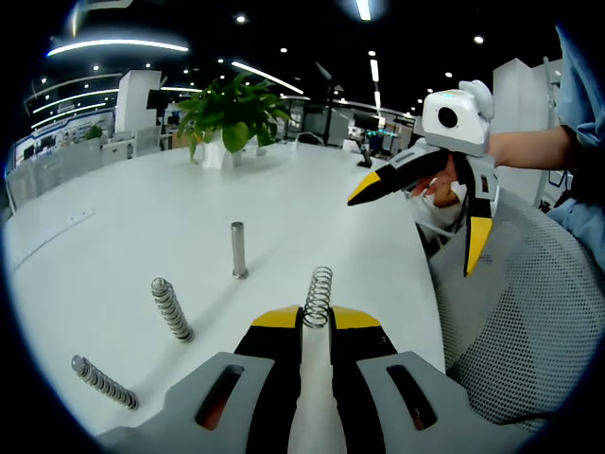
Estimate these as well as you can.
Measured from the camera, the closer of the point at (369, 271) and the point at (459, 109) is the point at (459, 109).
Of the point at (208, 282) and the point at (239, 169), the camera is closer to the point at (208, 282).
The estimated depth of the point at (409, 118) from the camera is 4604 mm.
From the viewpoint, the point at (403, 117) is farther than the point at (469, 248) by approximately 4542 mm.
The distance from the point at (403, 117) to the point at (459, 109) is 5865 mm.
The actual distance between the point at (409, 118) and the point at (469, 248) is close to 5952 mm.
